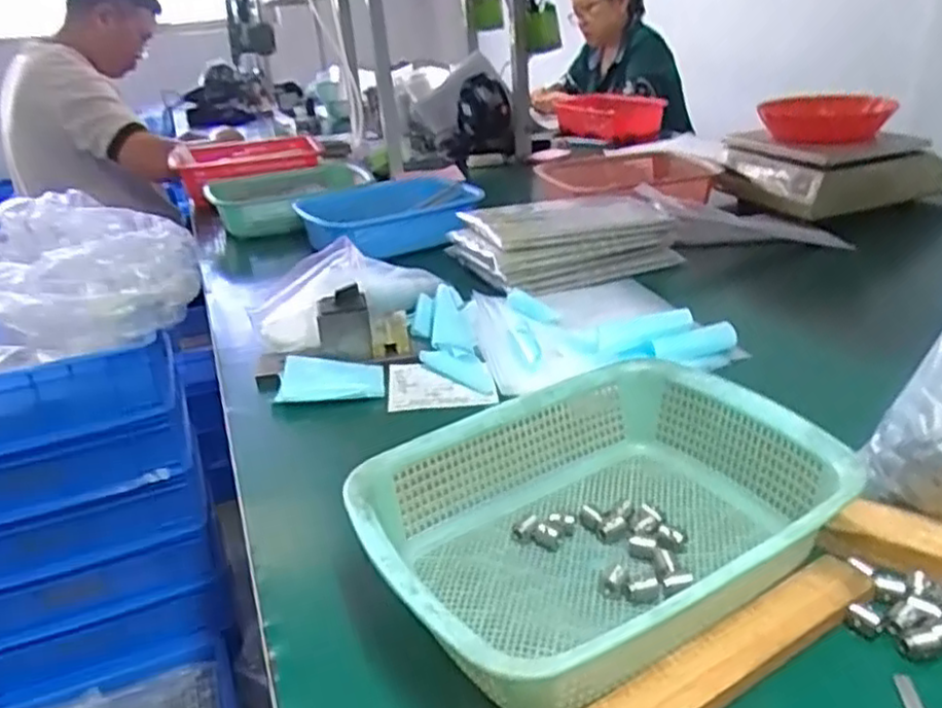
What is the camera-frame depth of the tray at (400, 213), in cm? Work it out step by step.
Opposite edges: (304, 230), (485, 196)
True span across the line of sight: about 31.1 cm
Span in the image = sqrt((485 - 304)^2 + (230 - 196)^2) = 184 px
Focal length: about 740 px
Depth = focal length * true span / span in the image = 740 * 31.1 / 184 = 125.1 cm
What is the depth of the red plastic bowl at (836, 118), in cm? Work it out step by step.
Opposite edges: (756, 111), (896, 111)
True span across the line of sight: about 23.4 cm
Span in the image = 896 - 756 = 140 px
Depth = focal length * true span / span in the image = 740 * 23.4 / 140 = 123.7 cm
